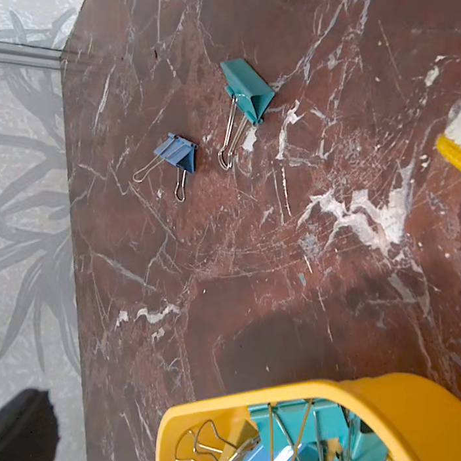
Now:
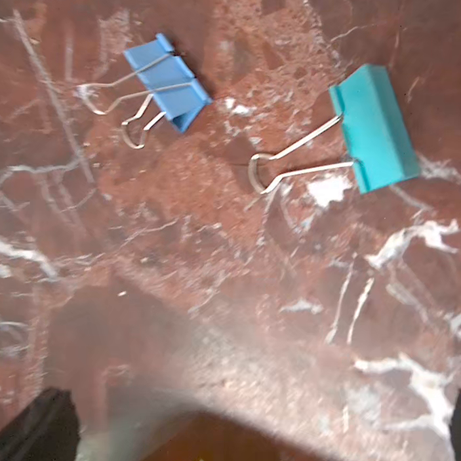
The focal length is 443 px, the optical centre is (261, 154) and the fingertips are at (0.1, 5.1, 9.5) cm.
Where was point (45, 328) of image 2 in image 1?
[184, 350]
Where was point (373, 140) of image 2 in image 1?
[239, 93]
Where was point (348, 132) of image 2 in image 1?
[239, 102]
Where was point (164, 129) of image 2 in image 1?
[187, 179]
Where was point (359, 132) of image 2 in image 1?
[236, 95]
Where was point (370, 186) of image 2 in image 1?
[259, 119]
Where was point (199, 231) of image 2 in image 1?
[217, 219]
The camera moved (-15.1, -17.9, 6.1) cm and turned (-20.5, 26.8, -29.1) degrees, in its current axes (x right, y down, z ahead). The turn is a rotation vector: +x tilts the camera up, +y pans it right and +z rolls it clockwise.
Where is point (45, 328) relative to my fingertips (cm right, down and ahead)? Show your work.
Match in image 1: (184, 350)
Lens distortion: small
Corrected for the turn = (184, 350) rotated by (20.5, -26.8, 29.1) degrees = (-113, 80)
Parallax in y = 80 − 328 = -248 px
Pixels from centre = 80 − 154 = -74 px
Depth = (focal length × move down − pixels from centre × move ahead) / parallax = (443 × (-17.9) − (-74) × 6.1) / (-248) = (-7929.7 − (-451.4)) / (-248) = -7478.3 / (-248) = 30.2 cm
Right of the camera ≈ -14.7 cm
Down from the camera ≈ 11.0 cm
From the fingertips = (right, down, depth) − fingertips = (-14.7, 11.0, 30.2) − (0.1, 5.1, 9.5) = (-14.8, 5.9, 20.7) cm
Would closing now pinch that exact spot? no
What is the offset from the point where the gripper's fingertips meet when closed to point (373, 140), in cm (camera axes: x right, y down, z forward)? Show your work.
Match in image 1: (239, 93)
Lens distortion: small
Corrected for the turn = (239, 93) rotated by (20.5, -26.8, 29.1) degrees = (91, -168)
Parallax in y = -168 − 140 = -308 px
Pixels from centre = -168 − 154 = -322 px
Depth = (focal length × move down − pixels from centre × move ahead) / parallax = (443 × (-17.9) − (-322) × 6.1) / (-308) = (-7929.7 − (-1964.2)) / (-308) = -5965.5 / (-308) = 19.4 cm
Right of the camera = (x − centre x) × depth / focal length = (373 − 261) × 19.4 / 443 = 4.9 cm
Down from the camera = (y − centre y) × depth / focal length = (140 − 154) × 19.4 / 443 = -0.6 cm
From the fingertips = (right, down, depth) − fingertips = (4.9, -0.6, 19.4) − (0.1, 5.1, 9.5) = (4.8, -5.7, 9.9) cm
Would closing now pinch that exact spot? no
